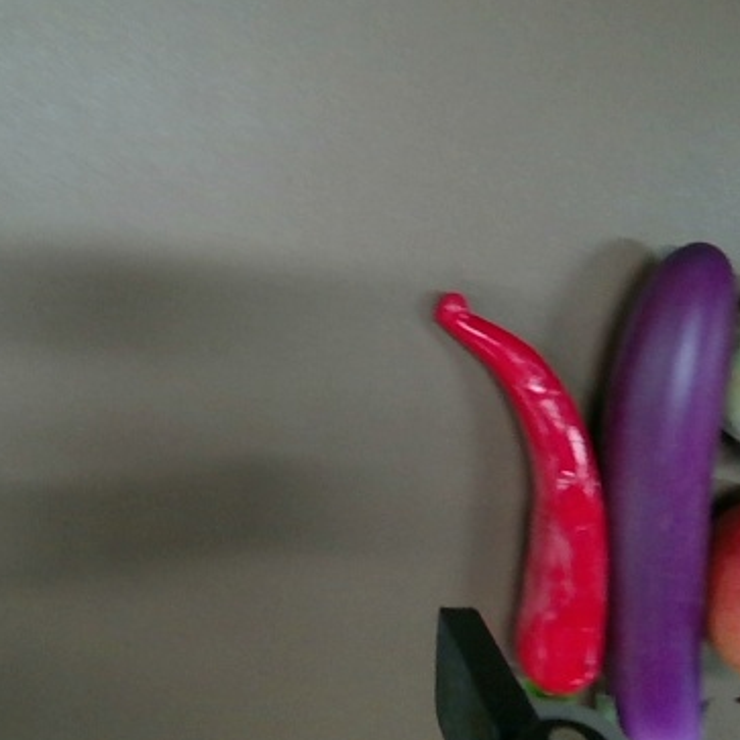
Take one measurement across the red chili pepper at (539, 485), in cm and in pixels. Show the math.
Actual size ≈ 14.2 cm
Endpoints: (501, 327), (587, 684)
Size in pixels = √((587 − 501)² + (684 − 327)²) = 367 px
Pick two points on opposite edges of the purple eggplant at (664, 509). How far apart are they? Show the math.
Actual size ≈ 3.5 cm
Endpoints: (607, 504), (709, 513)
Size in pixels = √((709 − 607)² + (513 − 504)²) = 102 px
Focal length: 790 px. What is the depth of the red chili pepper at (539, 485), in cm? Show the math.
Distance = focal length × actual size ÷ size in pixels = 790 × 14.2 ÷ 367 = 30.6 cm
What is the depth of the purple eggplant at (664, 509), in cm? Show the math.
Distance = focal length × actual size ÷ size in pixels = 790 × 3.5 ÷ 102 = 27.1 cm
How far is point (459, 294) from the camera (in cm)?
28.3
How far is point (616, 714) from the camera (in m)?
0.316
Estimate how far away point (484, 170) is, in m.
0.282
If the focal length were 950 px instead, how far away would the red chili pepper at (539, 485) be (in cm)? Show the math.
Distance = focal length × actual size ÷ size in pixels = 950 × 14.2 ÷ 367 = 36.8 cm
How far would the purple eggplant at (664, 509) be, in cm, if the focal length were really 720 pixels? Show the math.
Distance = focal length × actual size ÷ size in pixels = 720 × 3.5 ÷ 102 = 24.7 cm
